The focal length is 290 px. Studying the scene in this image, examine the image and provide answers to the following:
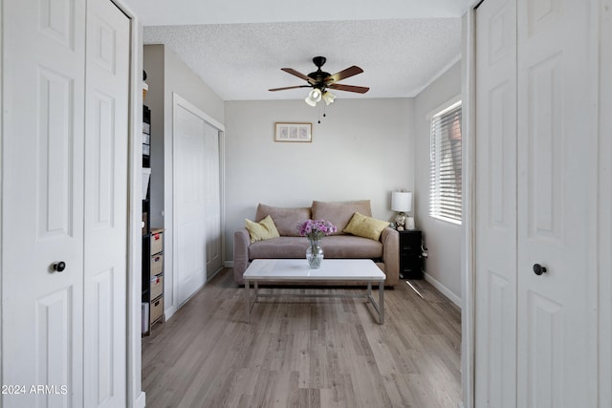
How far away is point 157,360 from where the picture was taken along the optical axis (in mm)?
2096

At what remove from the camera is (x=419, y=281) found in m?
3.95

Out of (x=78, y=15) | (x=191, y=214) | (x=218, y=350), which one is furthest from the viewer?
(x=191, y=214)

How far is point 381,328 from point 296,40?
2.76 m

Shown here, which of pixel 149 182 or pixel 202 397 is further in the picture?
pixel 149 182

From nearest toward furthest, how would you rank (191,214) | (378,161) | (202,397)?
(202,397), (191,214), (378,161)

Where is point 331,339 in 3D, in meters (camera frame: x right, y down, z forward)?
(0.21, 1.13, 2.39)

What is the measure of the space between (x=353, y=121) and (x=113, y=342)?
4.02m

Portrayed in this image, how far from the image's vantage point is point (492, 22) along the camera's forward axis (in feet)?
4.23

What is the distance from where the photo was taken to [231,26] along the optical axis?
97.8 inches

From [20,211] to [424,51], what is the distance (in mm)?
3305

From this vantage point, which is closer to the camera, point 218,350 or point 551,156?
point 551,156

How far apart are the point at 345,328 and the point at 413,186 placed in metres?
2.65

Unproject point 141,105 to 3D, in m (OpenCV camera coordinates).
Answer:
(-0.93, -0.55, 1.61)

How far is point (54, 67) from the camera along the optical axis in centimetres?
106

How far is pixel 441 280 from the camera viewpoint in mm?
3541

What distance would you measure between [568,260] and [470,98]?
34.0 inches

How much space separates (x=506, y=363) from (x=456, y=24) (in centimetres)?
256

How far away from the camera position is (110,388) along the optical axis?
141 cm

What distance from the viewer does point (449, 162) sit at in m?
3.39

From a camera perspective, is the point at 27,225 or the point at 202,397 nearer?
the point at 27,225

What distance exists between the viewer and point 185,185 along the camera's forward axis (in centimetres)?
321

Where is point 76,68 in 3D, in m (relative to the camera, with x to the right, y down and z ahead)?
(-0.92, -0.55, 1.16)
